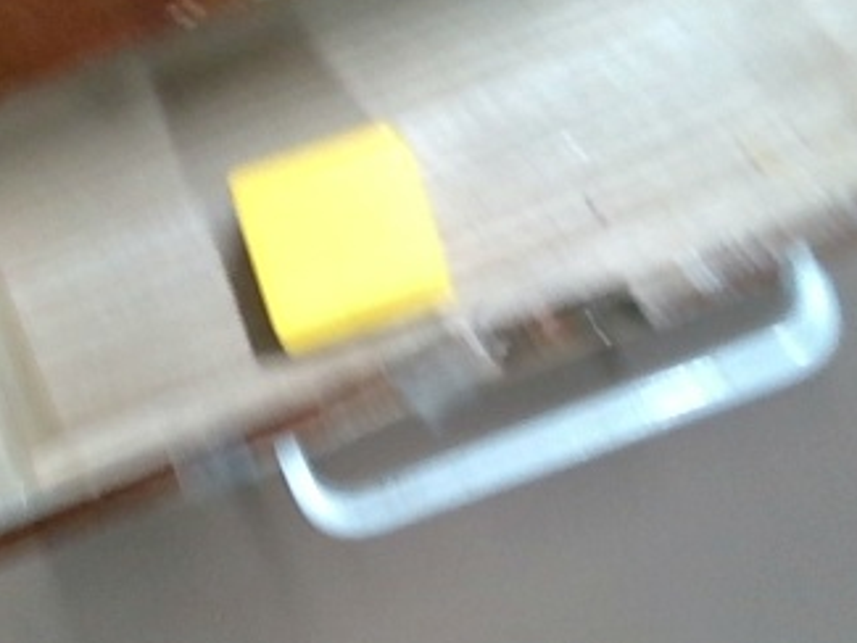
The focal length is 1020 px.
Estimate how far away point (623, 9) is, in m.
0.327
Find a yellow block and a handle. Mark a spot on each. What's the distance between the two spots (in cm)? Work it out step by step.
Yellow block: pixel (336, 212), depth ≈ 28.3 cm
Handle: pixel (773, 357), depth ≈ 29.6 cm
Offset in the image plane ≈ 13.4 cm
Depth offset = 29.6 - 28.3 = 1.3 cm
Total distance = sqrt(offset in the image plane^2 + depth offset^2) = sqrt(13.4^2 + 1.3^2) = 13.5 cm
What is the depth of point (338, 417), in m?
0.269
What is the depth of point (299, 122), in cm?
33.0
